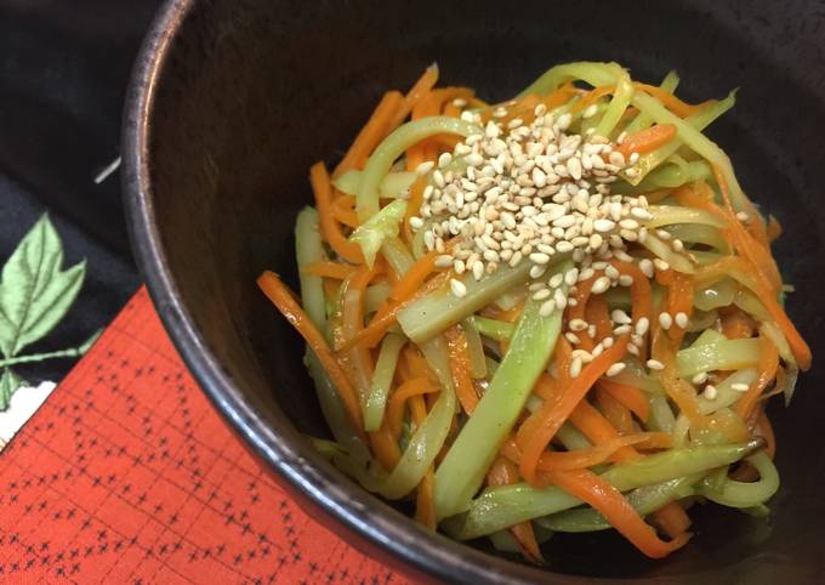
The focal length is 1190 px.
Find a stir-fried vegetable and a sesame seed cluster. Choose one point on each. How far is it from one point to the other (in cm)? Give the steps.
Stir-fried vegetable: pixel (545, 310), depth ≈ 21.0 cm
Sesame seed cluster: pixel (541, 219), depth ≈ 21.5 cm
Difference in the image plane ≈ 1.6 cm
Depth difference = 21.5 - 21.0 = 0.5 cm
Distance = √(difference in the image plane² + depth difference²) = √(1.6² + 0.5²) = 1.7 cm
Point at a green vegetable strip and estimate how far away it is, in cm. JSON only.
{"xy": [557, 499], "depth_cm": 20.9}
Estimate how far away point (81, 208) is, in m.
0.28
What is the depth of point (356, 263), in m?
0.23
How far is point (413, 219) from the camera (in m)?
0.22
